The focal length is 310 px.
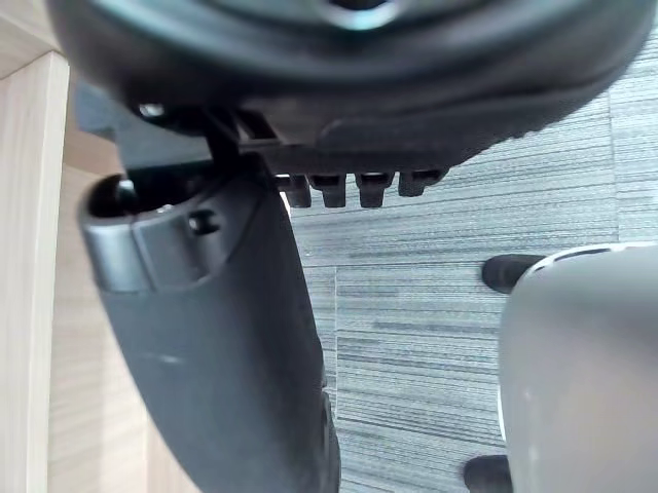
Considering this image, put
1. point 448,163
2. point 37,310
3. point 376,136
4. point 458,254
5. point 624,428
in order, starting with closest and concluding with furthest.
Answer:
point 376,136, point 448,163, point 624,428, point 37,310, point 458,254

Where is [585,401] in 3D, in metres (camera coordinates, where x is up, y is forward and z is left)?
(-0.082, 0.167, -0.137)

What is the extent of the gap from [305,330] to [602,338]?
7.12 inches

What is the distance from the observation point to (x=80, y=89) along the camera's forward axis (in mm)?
46

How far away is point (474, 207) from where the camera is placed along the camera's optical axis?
1.895 ft

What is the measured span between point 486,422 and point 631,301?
0.504 m

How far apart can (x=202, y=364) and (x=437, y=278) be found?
1.906 ft

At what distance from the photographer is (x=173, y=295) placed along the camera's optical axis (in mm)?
50

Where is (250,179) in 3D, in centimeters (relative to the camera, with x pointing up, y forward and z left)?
(1.3, 5.7, 1.5)

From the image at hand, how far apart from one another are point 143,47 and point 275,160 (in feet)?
0.103

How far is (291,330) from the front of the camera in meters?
0.066

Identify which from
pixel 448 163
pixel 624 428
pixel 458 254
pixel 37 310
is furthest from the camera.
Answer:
pixel 458 254

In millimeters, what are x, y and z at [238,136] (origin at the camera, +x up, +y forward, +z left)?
(20, 55, 17)

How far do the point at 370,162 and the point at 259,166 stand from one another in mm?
25

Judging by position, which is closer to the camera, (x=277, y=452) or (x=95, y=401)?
(x=277, y=452)

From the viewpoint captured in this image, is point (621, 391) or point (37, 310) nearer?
point (621, 391)

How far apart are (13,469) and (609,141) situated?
2.875ft

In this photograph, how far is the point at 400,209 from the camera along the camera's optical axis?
630 millimetres

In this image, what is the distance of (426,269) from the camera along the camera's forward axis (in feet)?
1.971

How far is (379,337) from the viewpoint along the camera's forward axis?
623 millimetres

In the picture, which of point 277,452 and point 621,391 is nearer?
point 277,452

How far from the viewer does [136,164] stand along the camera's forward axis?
0.051 metres

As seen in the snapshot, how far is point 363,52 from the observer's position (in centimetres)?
3.9
